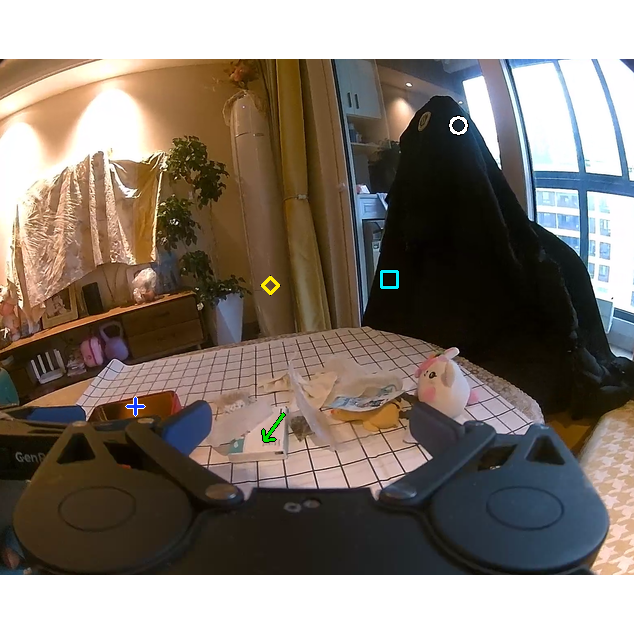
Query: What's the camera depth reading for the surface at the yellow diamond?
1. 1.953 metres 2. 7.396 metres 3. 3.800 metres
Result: 1
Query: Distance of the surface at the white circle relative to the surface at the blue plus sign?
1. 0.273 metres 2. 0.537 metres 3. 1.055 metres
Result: 3
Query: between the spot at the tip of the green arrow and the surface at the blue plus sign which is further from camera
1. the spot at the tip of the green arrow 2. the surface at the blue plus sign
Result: 2
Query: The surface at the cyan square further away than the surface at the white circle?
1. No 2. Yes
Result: 2
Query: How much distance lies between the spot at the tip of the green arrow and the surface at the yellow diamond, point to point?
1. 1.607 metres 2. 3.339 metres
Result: 1
